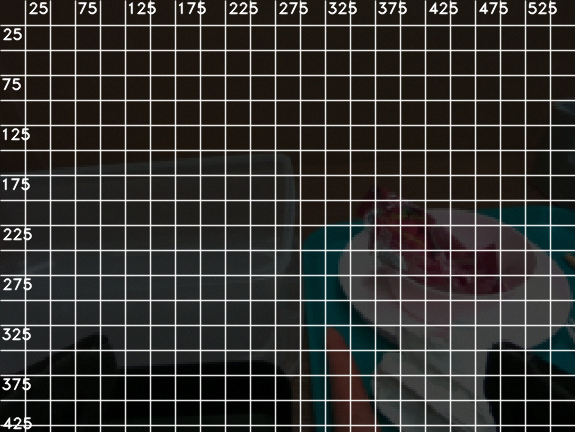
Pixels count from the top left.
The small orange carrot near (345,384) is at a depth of 24.5 cm.
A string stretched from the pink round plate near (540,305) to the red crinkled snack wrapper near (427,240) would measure 9.6 cm.
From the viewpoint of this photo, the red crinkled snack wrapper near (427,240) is 32.4 cm away.
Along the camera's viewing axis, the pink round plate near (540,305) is 28.8 cm out.
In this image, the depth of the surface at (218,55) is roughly 53.9 cm.
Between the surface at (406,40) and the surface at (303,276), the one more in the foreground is the surface at (303,276).
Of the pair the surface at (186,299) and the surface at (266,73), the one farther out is the surface at (266,73).
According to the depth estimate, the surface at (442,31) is 51.2 cm from the camera.
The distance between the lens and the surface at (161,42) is 53.3 cm.
